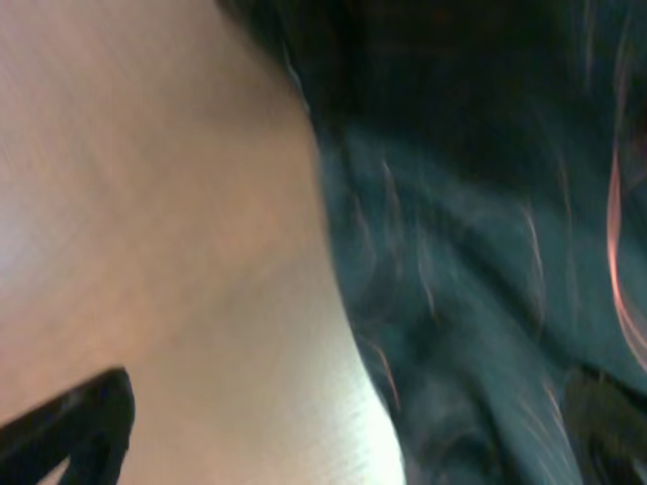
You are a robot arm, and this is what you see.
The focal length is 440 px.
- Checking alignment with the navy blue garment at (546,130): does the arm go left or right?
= right
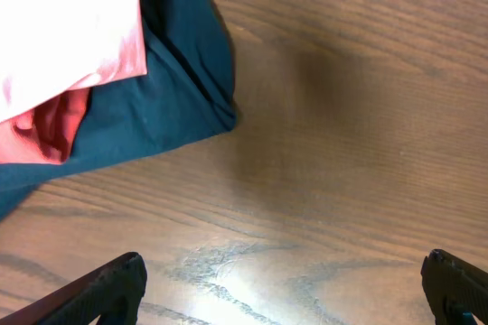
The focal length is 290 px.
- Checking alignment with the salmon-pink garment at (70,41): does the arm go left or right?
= left
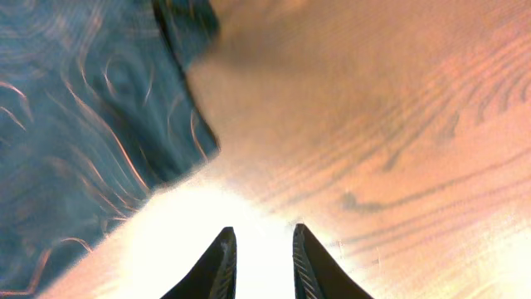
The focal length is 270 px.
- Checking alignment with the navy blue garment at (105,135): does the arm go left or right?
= left
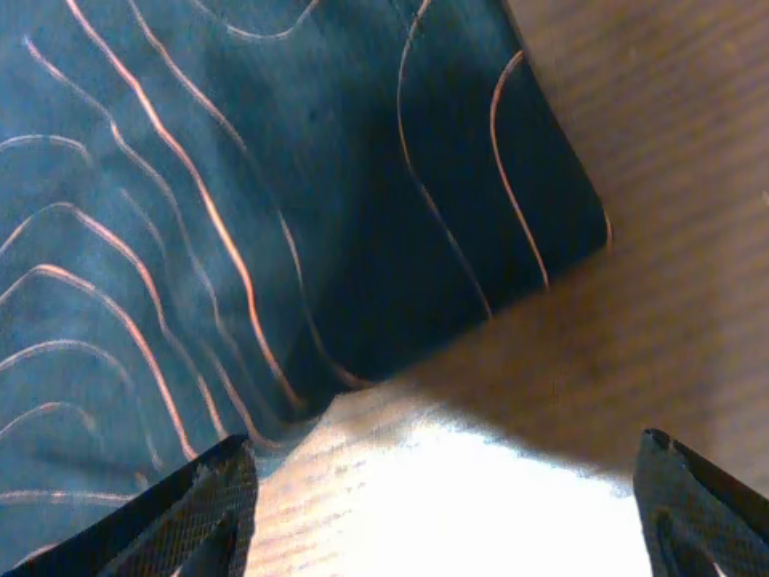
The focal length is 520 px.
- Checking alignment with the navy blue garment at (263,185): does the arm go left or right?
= left
